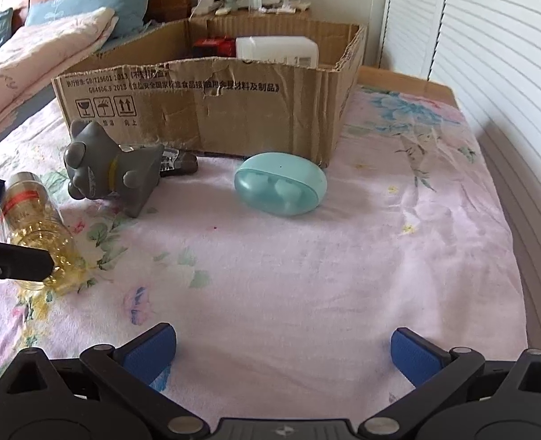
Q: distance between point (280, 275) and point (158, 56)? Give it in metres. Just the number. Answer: 0.352
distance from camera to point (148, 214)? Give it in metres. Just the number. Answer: 0.212
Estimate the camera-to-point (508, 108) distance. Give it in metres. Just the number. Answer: 0.375
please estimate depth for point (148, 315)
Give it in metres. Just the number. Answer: 0.158
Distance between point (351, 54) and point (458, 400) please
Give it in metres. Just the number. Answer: 0.239
